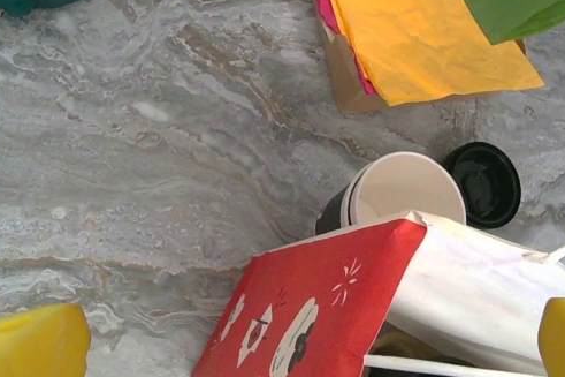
(1) What's the spacing between the jaw tips and the bag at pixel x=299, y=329?
A) 318 mm
B) 191 mm
C) 69 mm
D) 115 mm
Solution: D)
(2) Identify whether the coffee cup is left or right of the gripper in the image.
A) right
B) left
Solution: A)
(3) The lid, left of the hand or right of it?
A) left
B) right
Solution: B)
